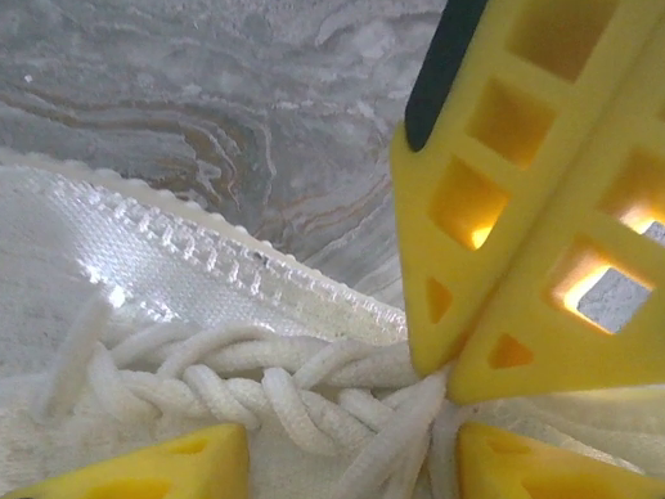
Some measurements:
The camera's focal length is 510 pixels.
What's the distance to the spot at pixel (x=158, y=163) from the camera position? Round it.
Roughly 6in from the viewpoint.
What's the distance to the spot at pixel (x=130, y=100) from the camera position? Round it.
Roughly 7in from the viewpoint.
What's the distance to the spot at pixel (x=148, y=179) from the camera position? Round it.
Roughly 6in from the viewpoint.
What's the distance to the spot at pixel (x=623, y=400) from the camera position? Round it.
Roughly 4in from the viewpoint.
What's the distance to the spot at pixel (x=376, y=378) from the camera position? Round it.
Roughly 4in from the viewpoint.
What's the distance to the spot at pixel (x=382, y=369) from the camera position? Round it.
Roughly 4in from the viewpoint.
